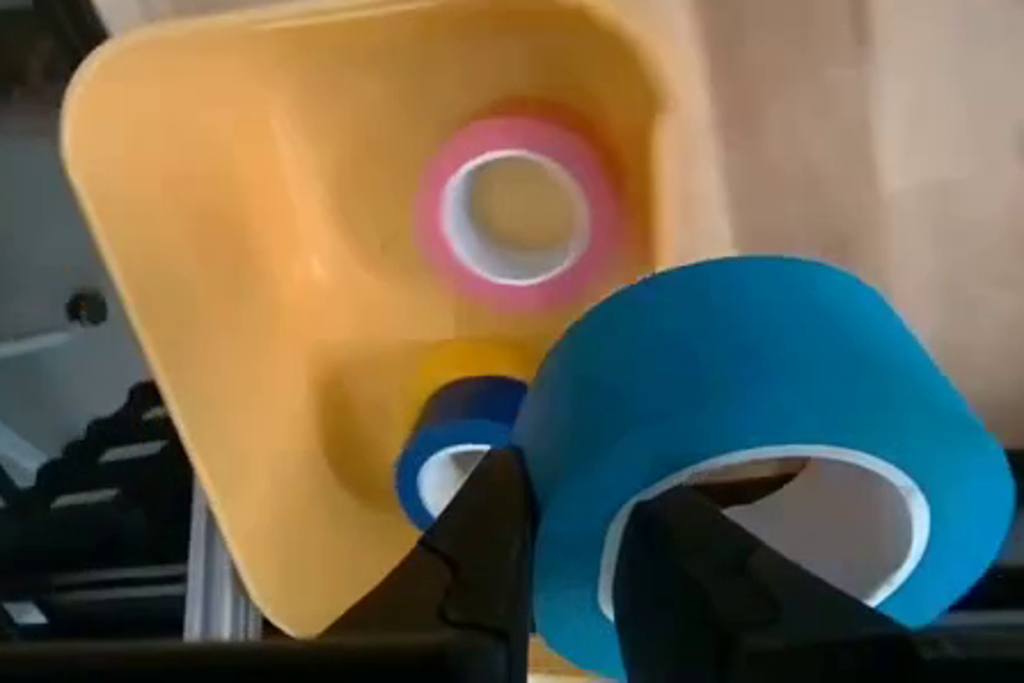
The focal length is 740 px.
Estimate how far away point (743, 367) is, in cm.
8.7
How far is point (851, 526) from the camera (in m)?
0.112
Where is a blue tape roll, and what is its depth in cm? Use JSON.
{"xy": [747, 358], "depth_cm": 8.8}
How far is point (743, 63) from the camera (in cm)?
21.0
